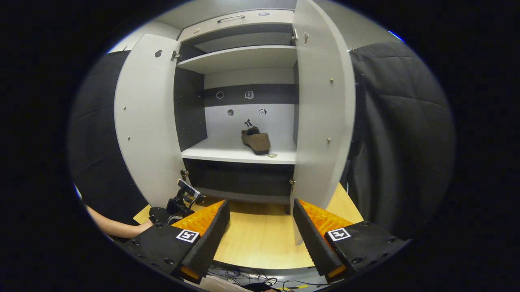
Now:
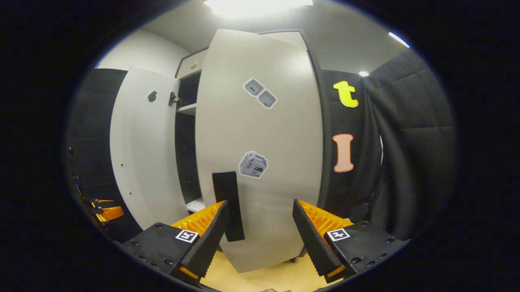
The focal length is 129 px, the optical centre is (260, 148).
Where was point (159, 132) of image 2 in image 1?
[162, 82]
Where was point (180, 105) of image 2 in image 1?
[179, 60]
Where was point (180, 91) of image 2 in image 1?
[181, 50]
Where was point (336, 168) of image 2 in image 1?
hidden
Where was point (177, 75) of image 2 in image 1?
[178, 39]
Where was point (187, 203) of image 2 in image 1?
[182, 151]
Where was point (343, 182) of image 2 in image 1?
hidden
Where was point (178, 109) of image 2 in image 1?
[177, 63]
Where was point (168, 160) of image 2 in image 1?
[167, 107]
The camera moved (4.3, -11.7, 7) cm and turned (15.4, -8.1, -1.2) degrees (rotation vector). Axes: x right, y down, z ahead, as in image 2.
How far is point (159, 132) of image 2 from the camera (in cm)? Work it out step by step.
In image 1: (162, 82)
Lens distortion: too large to triangulate
Depth by eye: about 32.7 cm
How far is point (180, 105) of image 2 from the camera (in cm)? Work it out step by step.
In image 1: (179, 60)
Lens distortion: too large to triangulate
Depth by eye: about 40.6 cm
